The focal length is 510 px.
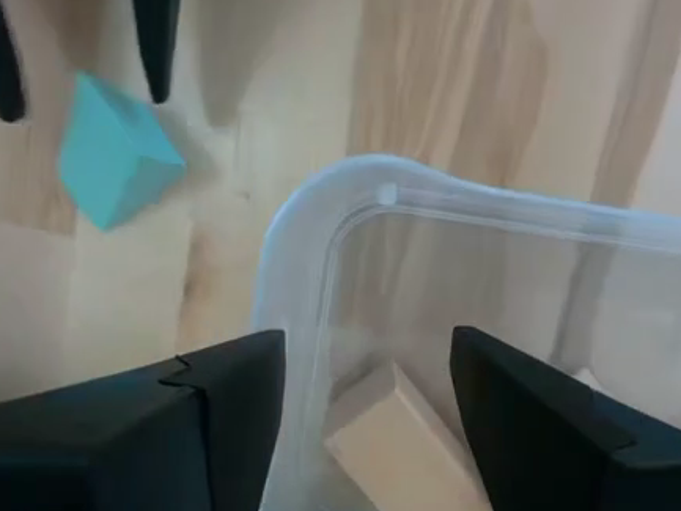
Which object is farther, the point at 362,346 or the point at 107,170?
the point at 362,346

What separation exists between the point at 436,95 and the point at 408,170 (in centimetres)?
2.7

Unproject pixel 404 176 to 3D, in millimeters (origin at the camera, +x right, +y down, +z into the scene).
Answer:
(22, -27, 179)

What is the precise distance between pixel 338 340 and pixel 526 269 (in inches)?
2.78

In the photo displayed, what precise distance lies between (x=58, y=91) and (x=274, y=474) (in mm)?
162

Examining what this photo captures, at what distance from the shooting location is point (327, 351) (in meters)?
0.186

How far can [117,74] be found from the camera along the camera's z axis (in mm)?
177

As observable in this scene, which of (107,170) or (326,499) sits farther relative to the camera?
(326,499)

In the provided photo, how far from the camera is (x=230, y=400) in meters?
0.072

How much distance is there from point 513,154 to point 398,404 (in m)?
0.093

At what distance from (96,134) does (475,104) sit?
127mm

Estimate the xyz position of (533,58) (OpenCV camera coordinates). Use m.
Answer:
(0.064, -0.066, 0.174)

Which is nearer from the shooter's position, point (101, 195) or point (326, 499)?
point (101, 195)

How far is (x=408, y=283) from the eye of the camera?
0.183 m

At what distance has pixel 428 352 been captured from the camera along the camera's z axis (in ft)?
0.608

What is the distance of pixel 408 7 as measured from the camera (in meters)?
0.173

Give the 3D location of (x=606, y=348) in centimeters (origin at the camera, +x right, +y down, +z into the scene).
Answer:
(9.4, 3.3, 18.4)

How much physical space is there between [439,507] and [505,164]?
11.7cm

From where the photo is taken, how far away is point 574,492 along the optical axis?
63 millimetres

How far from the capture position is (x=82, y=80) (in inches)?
6.34

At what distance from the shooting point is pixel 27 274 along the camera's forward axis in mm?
185
